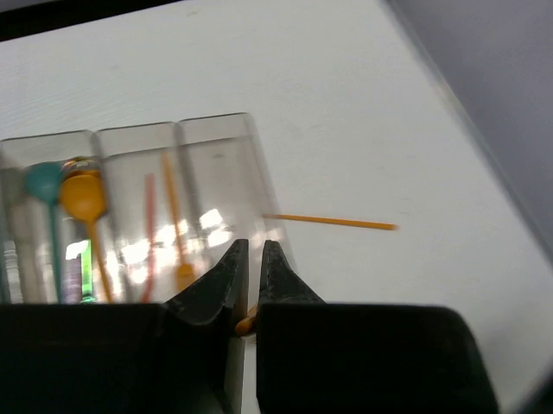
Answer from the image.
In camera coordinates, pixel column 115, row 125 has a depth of 38.5 cm.
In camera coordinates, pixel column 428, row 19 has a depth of 59.5 cm.
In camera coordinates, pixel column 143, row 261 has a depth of 35.7 cm.
